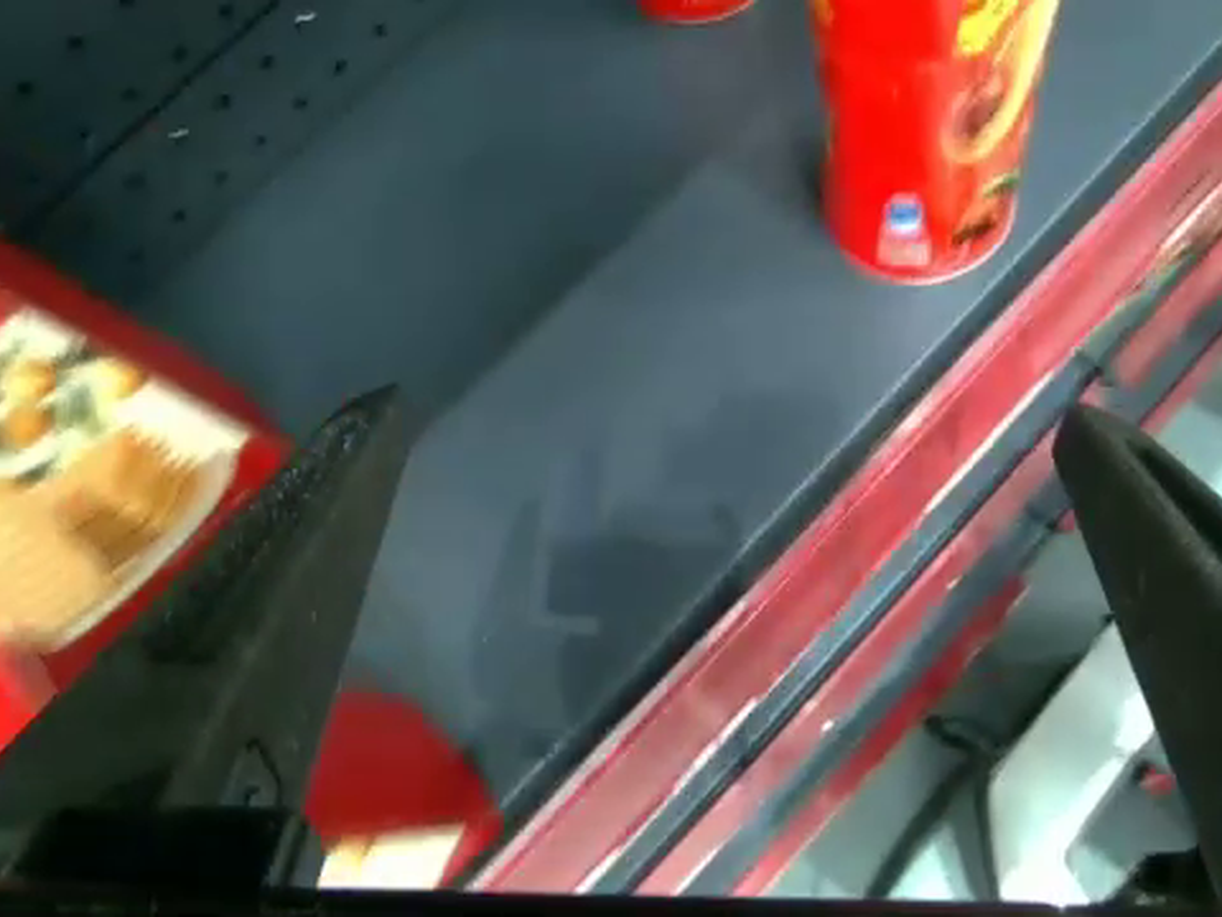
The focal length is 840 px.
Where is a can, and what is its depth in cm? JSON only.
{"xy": [930, 113], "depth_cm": 21.5}
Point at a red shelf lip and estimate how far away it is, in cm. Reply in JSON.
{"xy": [612, 793], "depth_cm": 27.1}
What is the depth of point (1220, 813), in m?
0.09
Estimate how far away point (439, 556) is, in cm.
29.3
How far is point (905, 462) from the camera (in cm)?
28.2
